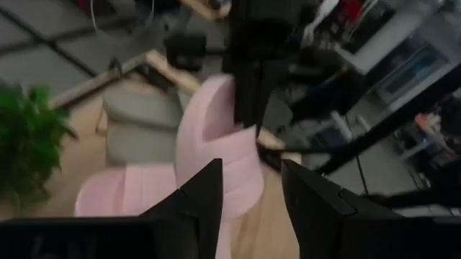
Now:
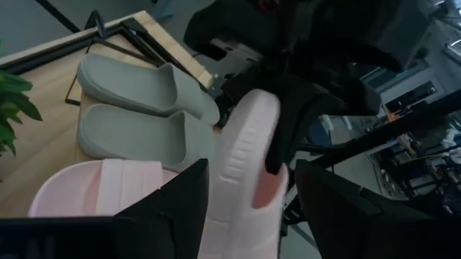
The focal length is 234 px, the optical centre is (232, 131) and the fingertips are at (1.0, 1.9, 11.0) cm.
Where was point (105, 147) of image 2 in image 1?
[128, 158]
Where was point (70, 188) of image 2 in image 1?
[103, 191]
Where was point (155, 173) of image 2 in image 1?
[169, 174]
